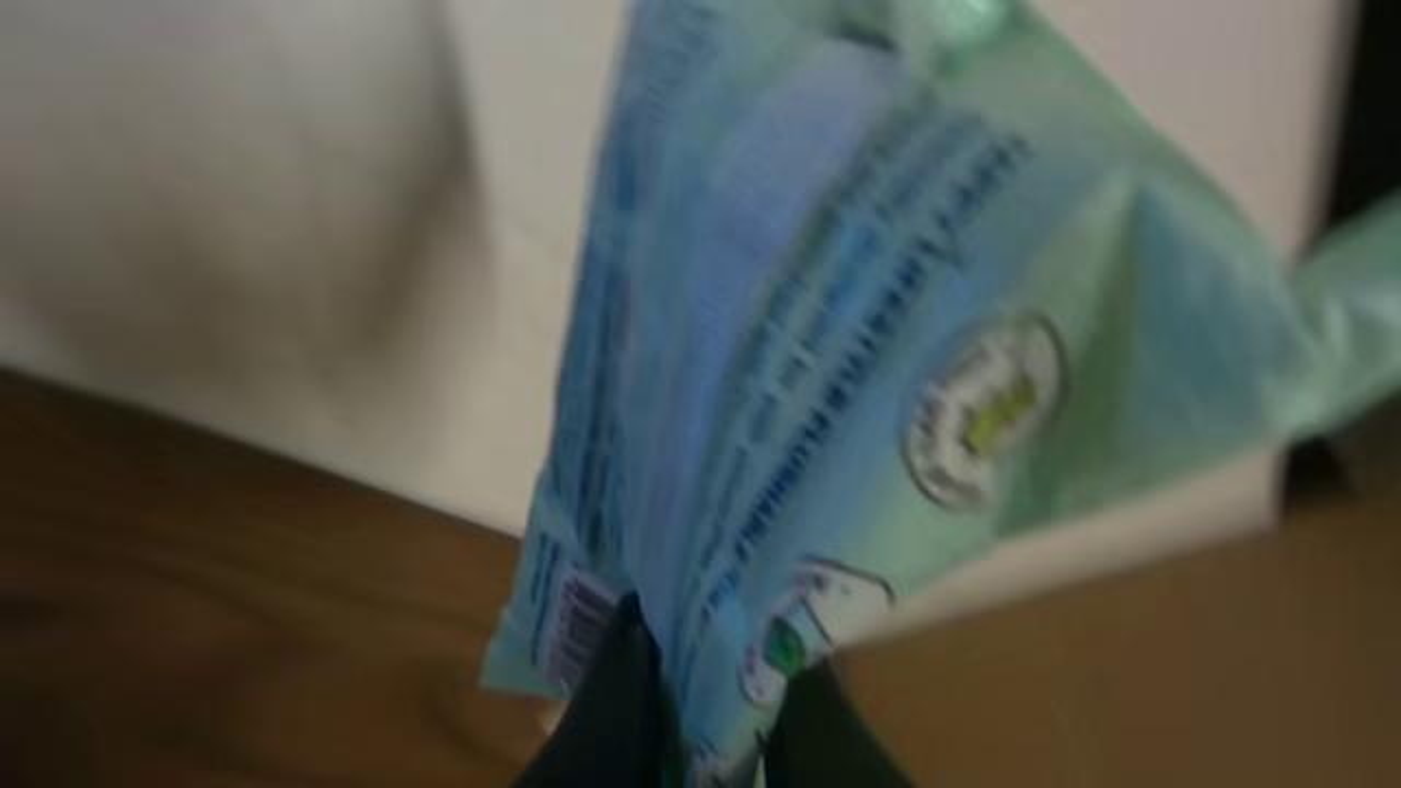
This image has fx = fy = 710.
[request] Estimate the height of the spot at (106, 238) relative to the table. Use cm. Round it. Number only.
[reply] 8
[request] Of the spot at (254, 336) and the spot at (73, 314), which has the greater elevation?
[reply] spot at (254, 336)
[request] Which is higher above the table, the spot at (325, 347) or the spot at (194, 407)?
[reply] spot at (325, 347)
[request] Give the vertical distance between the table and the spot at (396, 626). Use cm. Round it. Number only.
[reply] 0
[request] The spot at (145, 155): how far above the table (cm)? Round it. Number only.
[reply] 11
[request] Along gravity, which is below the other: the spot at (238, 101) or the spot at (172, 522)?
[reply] spot at (172, 522)
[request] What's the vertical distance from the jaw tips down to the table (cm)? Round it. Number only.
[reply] 21
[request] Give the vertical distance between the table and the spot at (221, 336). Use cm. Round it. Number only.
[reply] 6
